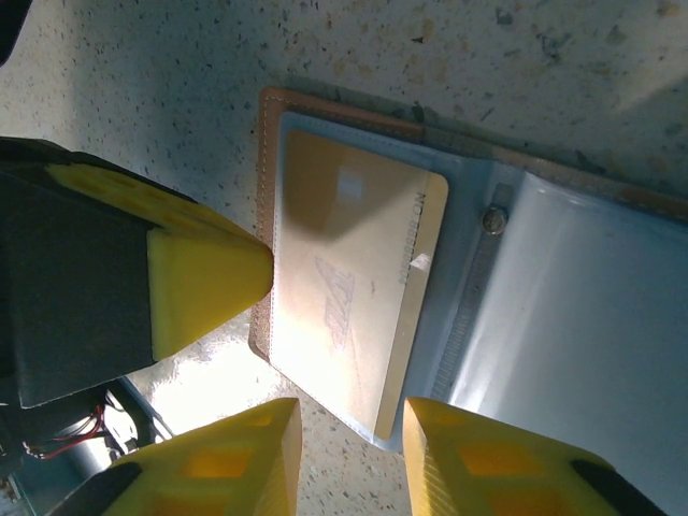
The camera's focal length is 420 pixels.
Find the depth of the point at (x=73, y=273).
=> 9.6 centimeters.
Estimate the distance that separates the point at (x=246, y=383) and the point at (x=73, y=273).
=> 12.2 centimeters.
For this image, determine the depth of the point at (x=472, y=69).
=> 9.1 centimeters.
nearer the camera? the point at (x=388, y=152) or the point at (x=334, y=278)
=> The point at (x=388, y=152).
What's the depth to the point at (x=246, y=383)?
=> 20.4 centimeters.
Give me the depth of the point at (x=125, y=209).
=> 10.3 centimeters.
